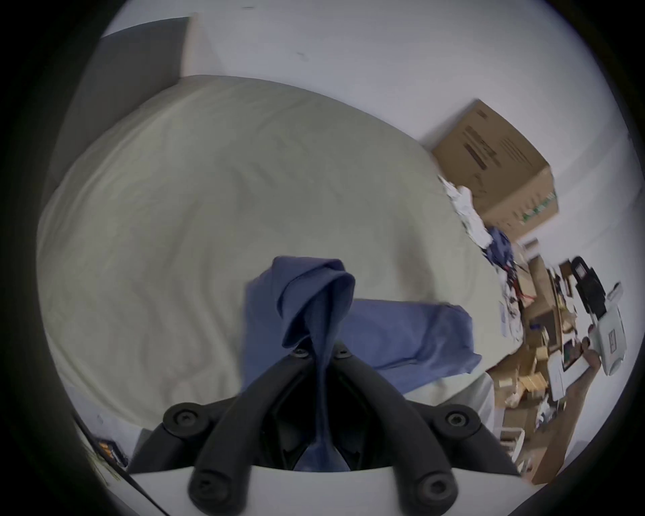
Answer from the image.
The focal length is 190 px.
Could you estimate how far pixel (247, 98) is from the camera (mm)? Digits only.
475
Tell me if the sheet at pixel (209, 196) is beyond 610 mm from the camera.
No
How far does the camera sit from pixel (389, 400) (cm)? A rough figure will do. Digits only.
5
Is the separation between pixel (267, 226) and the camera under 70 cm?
Yes
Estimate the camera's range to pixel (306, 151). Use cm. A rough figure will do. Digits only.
43
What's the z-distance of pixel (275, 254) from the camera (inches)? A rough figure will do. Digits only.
11
